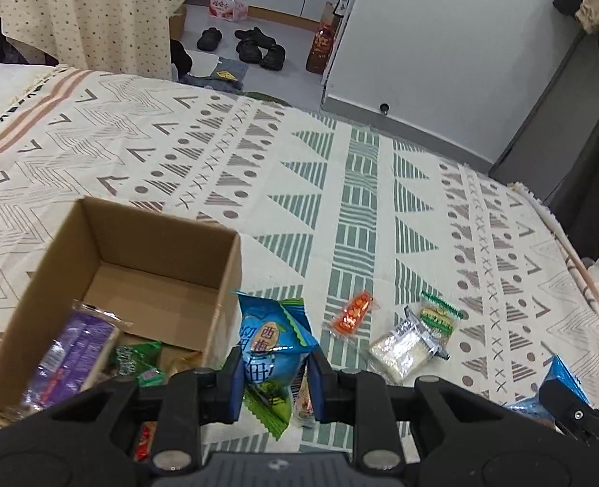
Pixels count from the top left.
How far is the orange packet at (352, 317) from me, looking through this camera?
36.2 centimetres or so.
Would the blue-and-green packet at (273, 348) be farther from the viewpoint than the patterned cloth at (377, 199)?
No
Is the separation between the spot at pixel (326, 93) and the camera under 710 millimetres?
No
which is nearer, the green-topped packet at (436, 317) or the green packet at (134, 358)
The closer one is the green packet.
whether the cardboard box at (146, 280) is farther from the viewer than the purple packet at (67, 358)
Yes
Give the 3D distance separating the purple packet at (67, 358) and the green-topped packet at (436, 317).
Close to 38.4 centimetres.
